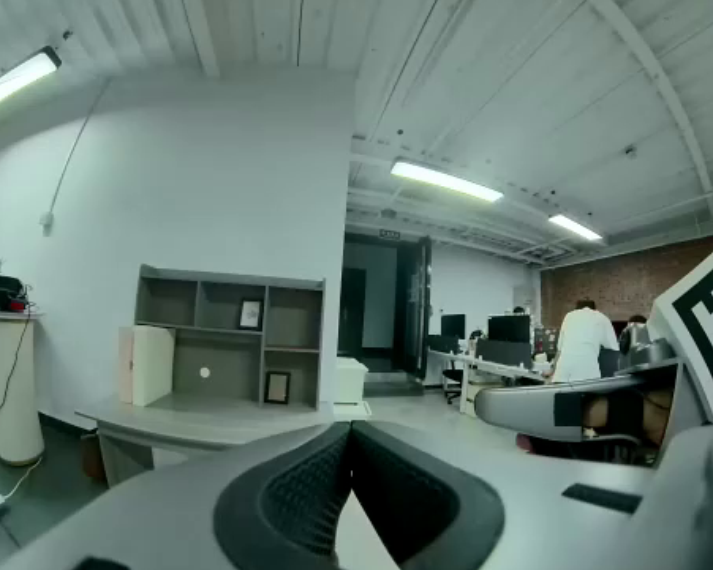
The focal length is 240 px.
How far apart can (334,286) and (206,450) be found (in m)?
0.894

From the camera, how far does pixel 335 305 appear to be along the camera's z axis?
1192 millimetres

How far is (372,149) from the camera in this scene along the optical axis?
2.182 meters

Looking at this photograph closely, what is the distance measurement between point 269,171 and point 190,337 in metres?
0.953

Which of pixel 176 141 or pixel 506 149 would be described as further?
pixel 506 149

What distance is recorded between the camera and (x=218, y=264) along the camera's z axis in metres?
1.062

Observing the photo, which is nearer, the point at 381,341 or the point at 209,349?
the point at 209,349

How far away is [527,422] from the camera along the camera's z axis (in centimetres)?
11.5

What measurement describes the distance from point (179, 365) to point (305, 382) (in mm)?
639

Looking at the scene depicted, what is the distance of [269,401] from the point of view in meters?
0.998

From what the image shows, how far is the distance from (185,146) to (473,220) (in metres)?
3.528

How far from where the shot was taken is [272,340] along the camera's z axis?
1.083 m

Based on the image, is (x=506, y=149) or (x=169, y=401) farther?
(x=506, y=149)

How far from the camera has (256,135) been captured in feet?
3.928

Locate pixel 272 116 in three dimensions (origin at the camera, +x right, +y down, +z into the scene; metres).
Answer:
(-0.483, -1.027, 1.237)

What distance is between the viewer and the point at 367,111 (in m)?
1.848

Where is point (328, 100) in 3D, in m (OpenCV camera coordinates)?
(-0.167, -1.208, 1.353)

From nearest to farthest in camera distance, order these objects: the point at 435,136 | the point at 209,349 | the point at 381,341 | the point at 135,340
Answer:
the point at 135,340, the point at 209,349, the point at 435,136, the point at 381,341

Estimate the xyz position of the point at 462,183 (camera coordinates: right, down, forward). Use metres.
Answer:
(0.983, -0.947, 2.073)

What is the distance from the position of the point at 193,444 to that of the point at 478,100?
2726 mm

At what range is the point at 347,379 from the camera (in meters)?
1.555

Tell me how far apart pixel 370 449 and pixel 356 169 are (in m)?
2.904

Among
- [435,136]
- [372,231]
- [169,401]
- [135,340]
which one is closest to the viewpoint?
[135,340]
